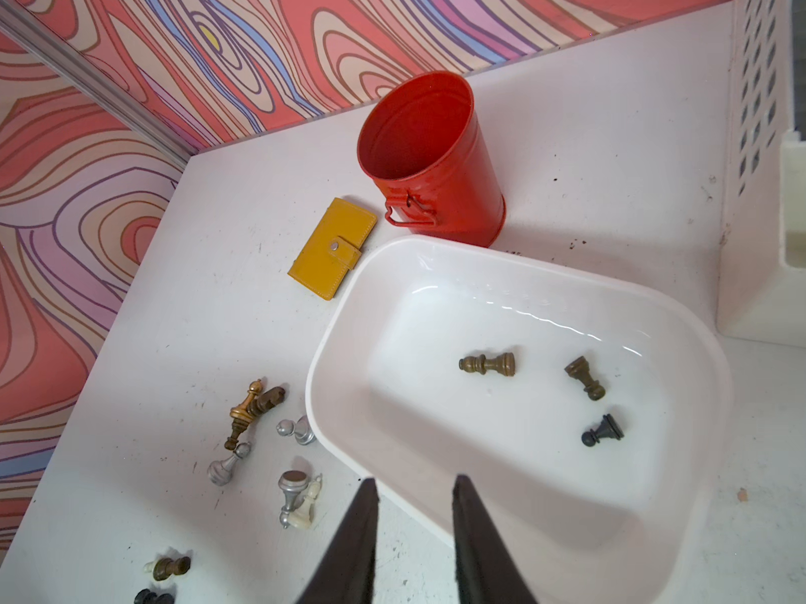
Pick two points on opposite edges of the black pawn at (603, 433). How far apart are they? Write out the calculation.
Physical span ≈ 2.4 cm
Edges: (586, 445), (617, 424)
Apparent span = √((617 − 586)² + (445 − 424)²) = 37 px
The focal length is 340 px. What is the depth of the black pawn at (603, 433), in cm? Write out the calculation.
Distance from the camera = focal length × physical span ÷ apparent span = 340 × 2.4 ÷ 37 = 22.1 cm
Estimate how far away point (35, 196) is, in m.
0.53
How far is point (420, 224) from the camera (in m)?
0.28
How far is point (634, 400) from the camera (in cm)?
22.8
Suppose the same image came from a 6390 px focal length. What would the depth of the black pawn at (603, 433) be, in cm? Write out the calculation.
Distance from the camera = focal length × physical span ÷ apparent span = 6390 × 2.4 ÷ 37 = 414.5 cm
